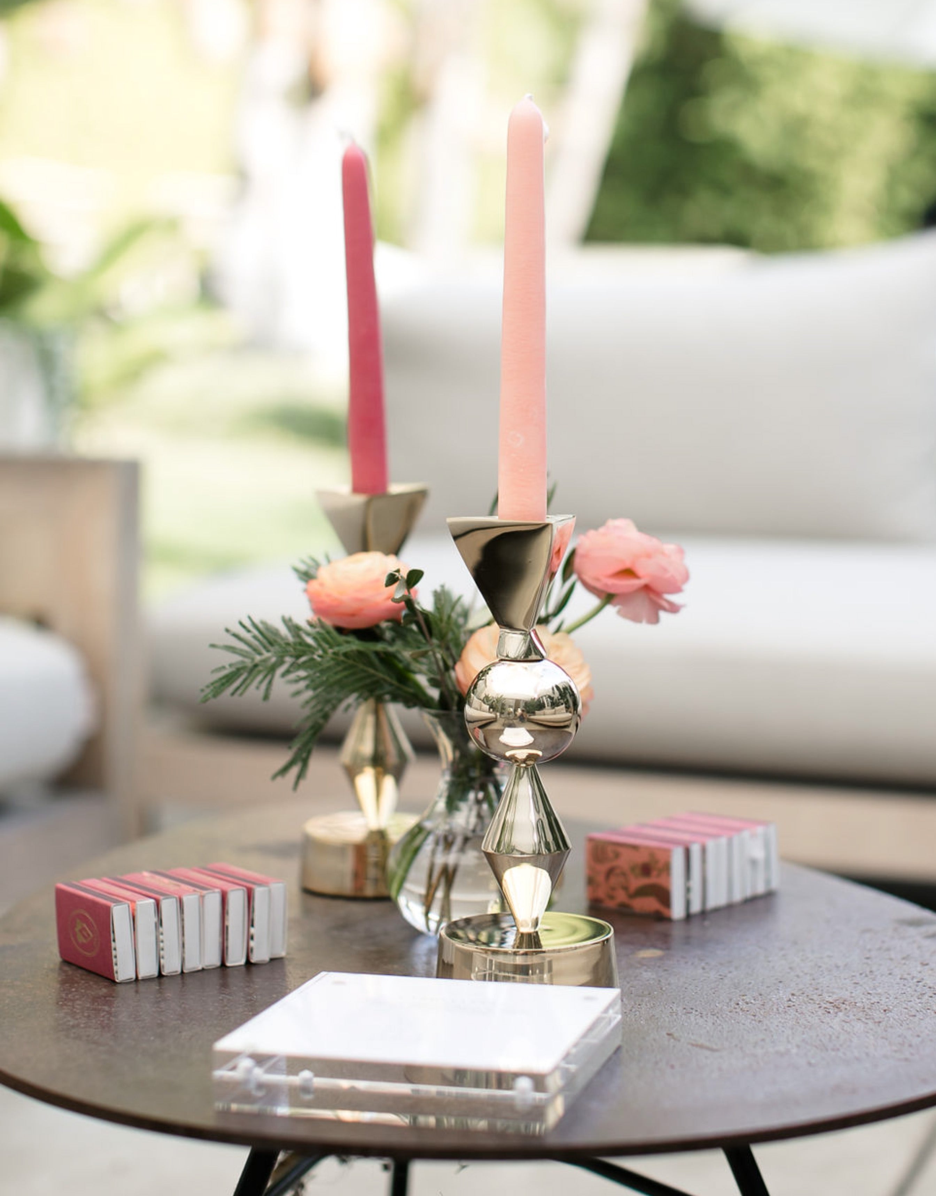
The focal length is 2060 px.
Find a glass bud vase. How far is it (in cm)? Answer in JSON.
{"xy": [450, 835], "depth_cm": 123.0}
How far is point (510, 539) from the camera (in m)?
1.05
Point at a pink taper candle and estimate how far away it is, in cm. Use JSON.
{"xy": [523, 323], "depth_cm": 105.9}
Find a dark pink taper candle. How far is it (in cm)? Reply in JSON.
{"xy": [362, 334], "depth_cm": 128.3}
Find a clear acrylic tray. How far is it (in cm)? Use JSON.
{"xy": [421, 1051], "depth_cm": 97.3}
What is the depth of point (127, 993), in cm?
113.1
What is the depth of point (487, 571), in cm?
106.4
